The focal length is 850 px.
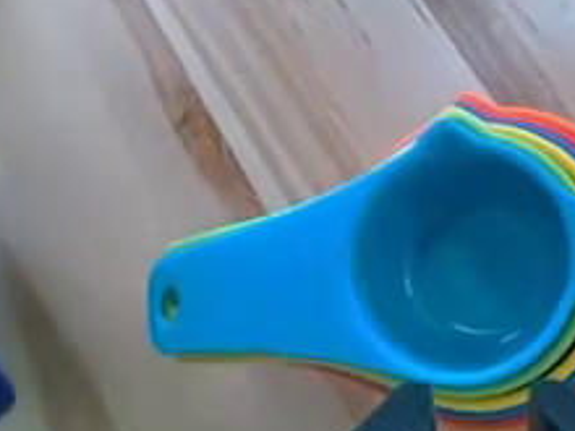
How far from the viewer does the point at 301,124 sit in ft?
1.018

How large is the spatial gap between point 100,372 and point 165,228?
61 mm

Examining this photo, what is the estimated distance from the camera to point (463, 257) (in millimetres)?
223

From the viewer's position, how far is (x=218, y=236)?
0.810 feet

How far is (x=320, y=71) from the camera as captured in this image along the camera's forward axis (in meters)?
0.310

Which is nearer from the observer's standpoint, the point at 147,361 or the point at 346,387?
the point at 346,387

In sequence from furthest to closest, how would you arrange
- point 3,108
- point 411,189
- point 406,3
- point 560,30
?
point 3,108 > point 406,3 > point 560,30 > point 411,189

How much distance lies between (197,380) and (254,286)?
9.0cm

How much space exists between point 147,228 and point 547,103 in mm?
157

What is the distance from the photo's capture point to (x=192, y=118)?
13.09 inches

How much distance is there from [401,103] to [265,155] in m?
0.054

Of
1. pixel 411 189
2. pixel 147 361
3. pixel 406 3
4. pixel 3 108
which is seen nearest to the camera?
pixel 411 189

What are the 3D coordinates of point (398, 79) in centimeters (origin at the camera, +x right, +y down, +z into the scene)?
(4.0, -4.7, 29.5)

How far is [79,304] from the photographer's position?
13.50 inches

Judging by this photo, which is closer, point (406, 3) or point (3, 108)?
point (406, 3)

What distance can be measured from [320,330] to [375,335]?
1.6cm

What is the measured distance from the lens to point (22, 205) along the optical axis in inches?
14.33

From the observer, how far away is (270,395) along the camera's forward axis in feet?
0.978

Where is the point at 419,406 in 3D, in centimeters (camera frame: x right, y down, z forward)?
(1.5, 2.1, 9.3)

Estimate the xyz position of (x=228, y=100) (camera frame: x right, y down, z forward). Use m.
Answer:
(-0.020, -0.042, 0.326)

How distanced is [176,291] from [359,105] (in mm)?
96

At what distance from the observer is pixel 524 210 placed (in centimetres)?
21.0

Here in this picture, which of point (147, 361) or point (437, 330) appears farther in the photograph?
point (147, 361)
